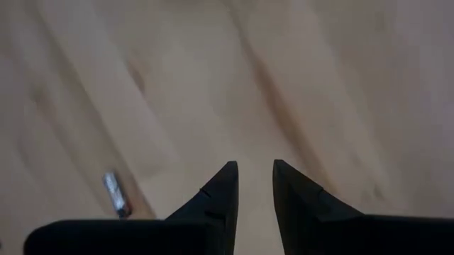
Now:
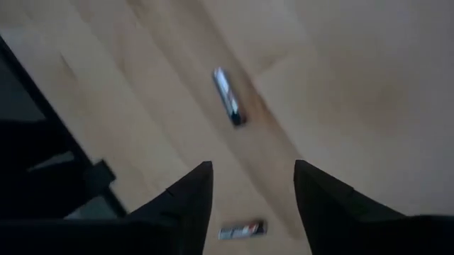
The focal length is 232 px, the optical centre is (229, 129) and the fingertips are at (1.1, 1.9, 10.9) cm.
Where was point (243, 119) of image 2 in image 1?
[128, 213]
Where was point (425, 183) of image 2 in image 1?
out of view
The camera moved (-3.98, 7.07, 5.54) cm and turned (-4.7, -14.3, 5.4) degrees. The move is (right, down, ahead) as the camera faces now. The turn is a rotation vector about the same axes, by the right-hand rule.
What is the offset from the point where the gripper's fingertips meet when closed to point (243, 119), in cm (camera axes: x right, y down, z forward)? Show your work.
In image 1: (128, 213)
Lens distortion: small
Corrected for the turn = (128, 213) rotated by (4.7, 14.3, -5.4) degrees = (199, 193)
Shift in y = 193 - 119 = 74 px
Pixels from centre = 193 - 129 = 64 px
Depth = (focal length * move down - pixels from centre * move ahead) / shift = (232 * 7.07 - 64 * 5.54) / 74 = (1640.24 - 354.56) / 74 = 1285.68 / 74 = 17.4 cm
Right of the camera = (x - centre x) * depth / focal length = (243 - 229) * 17.4 / 232 = 1.0 cm
Down from the camera = (y - centre y) * depth / focal length = (119 - 129) * 17.4 / 232 = -0.8 cm
Offset = (right, down, depth) - fingertips = (1.0, -0.8, 17.4) - (1.1, 1.9, 10.9) = (-0.1, -2.7, 6.5) cm
Between the fingers? no
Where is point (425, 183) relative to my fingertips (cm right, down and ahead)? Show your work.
In image 1: out of view, so can't triangulate
Depth by eye ~ 14.2 cm
Right of the camera ~ 12.2 cm
Down from the camera ~ 3.3 cm
Offset = (right, down, depth) - fingertips = (12.2, 3.3, 14.2) - (1.1, 1.9, 10.9) = (11.1, 1.4, 3.3) cm
Between the fingers? no
